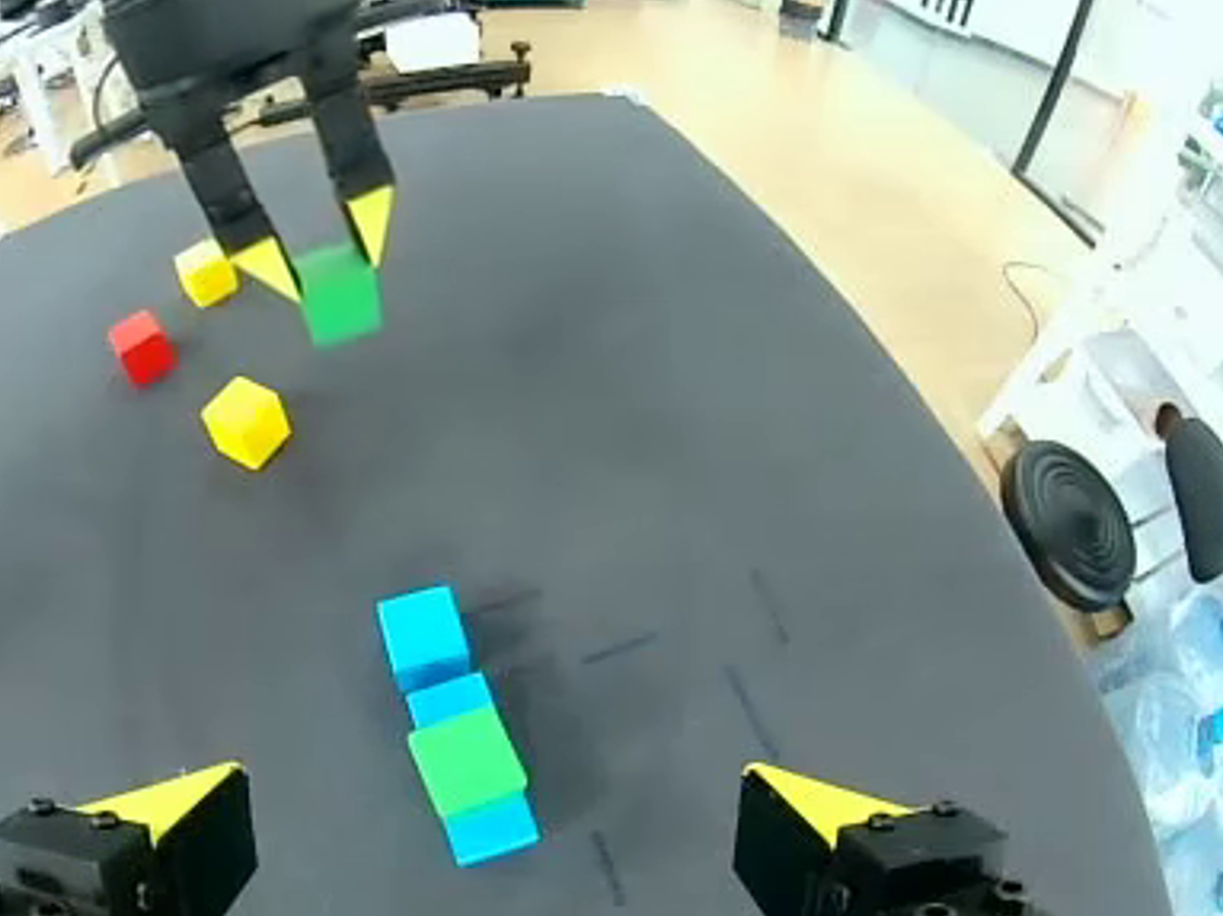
Give your best guess for how wide the green cube @ column 467, row 761 is. (in millimetres) about 29 millimeters
In three-dimensional space, how far apart are the green cube @ column 467, row 761 and the yellow cube @ column 247, row 416? (in millimetres) about 203 millimeters
So which is further, the yellow cube @ column 247, row 416 or the green cube @ column 467, row 761? the yellow cube
Tell me the distance from the viewpoint to the small red cube @ column 138, row 339. (in millimetres) about 338 millimeters
